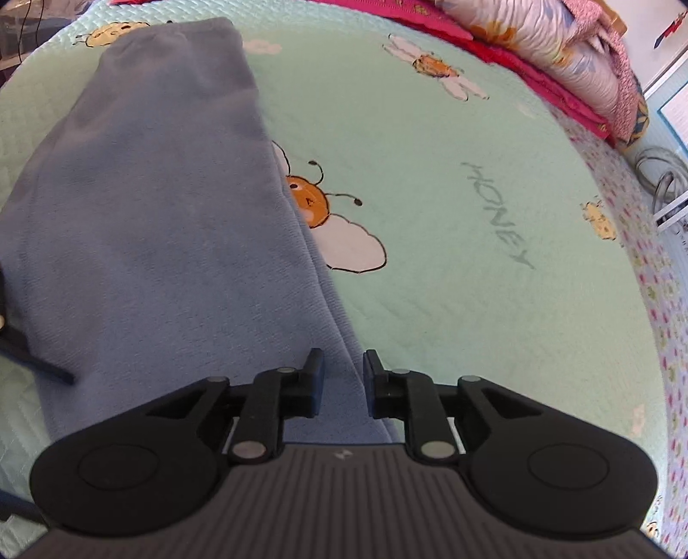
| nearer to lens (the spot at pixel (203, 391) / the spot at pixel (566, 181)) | the spot at pixel (203, 391) |
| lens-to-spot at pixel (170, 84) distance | 8.5 inches |
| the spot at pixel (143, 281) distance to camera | 5.7 inches |
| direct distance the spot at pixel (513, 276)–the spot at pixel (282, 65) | 13.9 inches |
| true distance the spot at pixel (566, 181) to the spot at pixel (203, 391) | 23.6 inches |
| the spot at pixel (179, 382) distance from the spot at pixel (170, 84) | 9.9 inches |
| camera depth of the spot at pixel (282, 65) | 12.5 inches |
